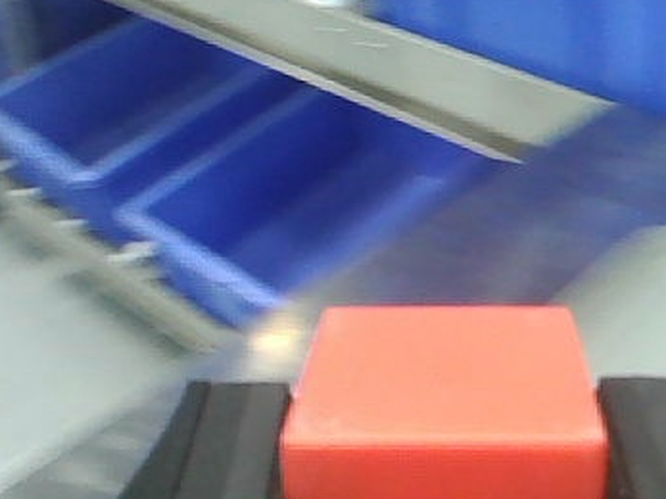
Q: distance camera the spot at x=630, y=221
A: 520 mm.
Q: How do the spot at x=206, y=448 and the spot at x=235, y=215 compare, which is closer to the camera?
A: The spot at x=206, y=448.
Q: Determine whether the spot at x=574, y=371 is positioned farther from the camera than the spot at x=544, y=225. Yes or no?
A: No.
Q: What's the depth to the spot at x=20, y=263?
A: 1838 mm.
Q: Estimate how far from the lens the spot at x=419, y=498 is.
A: 100 mm.
